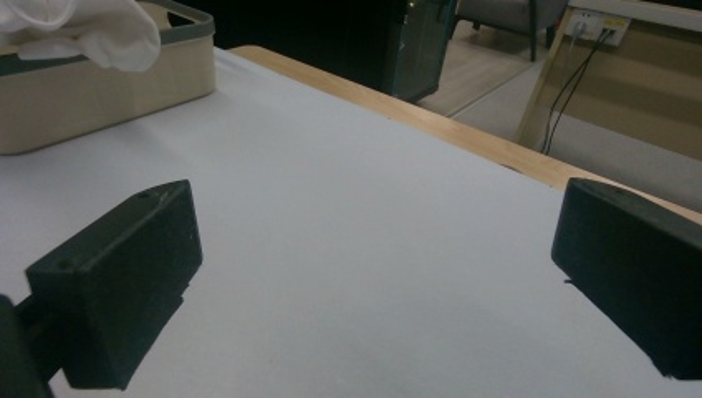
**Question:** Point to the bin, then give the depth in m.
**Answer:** (91, 83), 0.35 m

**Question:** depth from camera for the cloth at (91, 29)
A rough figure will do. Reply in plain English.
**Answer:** I'd estimate 0.30 m.

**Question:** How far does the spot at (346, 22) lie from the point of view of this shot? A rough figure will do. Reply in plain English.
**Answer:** The camera is 1.46 m from the spot at (346, 22).

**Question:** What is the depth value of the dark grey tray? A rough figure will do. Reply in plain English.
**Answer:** No dark grey tray in view, so I can't say.

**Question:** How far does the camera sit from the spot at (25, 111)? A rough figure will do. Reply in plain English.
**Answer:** Looks like 0.32 m.

